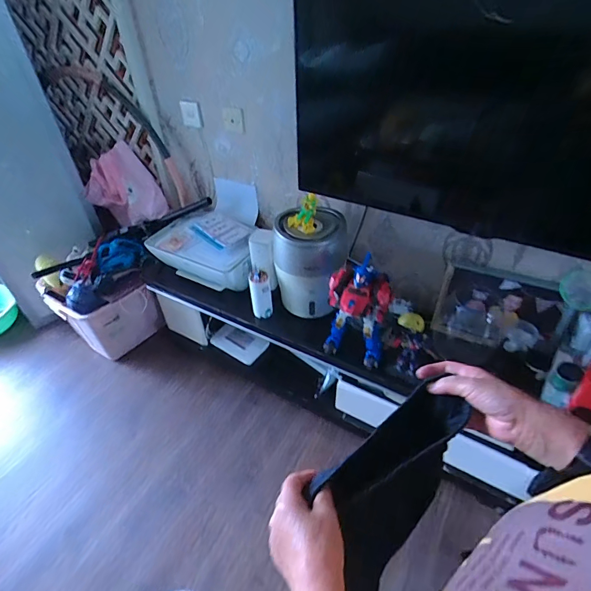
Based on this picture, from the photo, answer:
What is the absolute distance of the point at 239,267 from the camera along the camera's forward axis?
1275 millimetres

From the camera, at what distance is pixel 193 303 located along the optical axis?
4.521 feet

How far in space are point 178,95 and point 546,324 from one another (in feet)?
4.525

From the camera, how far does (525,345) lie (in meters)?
1.005

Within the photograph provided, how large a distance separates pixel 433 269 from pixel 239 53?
2.887ft

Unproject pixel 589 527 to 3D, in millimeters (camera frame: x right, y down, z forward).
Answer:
(184, 145, 237)

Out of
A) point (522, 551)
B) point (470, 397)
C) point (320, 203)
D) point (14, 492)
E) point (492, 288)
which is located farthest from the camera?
point (14, 492)

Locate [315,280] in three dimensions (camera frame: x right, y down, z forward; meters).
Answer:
(0.057, -0.045, 1.100)

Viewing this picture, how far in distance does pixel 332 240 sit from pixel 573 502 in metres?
0.846

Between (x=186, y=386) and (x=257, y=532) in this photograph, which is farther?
(x=186, y=386)

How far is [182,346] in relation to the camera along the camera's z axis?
1.633 m

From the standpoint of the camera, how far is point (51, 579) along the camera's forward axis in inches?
44.09

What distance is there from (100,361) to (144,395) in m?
0.338

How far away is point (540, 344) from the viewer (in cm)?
105.1

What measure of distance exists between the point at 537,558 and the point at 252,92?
1.227m

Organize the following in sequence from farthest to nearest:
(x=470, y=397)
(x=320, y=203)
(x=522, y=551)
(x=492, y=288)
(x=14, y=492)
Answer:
(x=14, y=492) > (x=320, y=203) > (x=492, y=288) > (x=470, y=397) > (x=522, y=551)

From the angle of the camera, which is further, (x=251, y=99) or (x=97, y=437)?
(x=97, y=437)

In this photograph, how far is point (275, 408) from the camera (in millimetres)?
1451

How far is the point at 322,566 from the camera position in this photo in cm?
34.1

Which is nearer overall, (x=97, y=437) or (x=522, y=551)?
(x=522, y=551)

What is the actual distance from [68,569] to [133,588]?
21.3 centimetres

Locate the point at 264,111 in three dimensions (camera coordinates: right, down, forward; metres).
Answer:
(-0.093, -0.562, 1.152)

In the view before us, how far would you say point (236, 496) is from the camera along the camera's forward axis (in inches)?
49.69
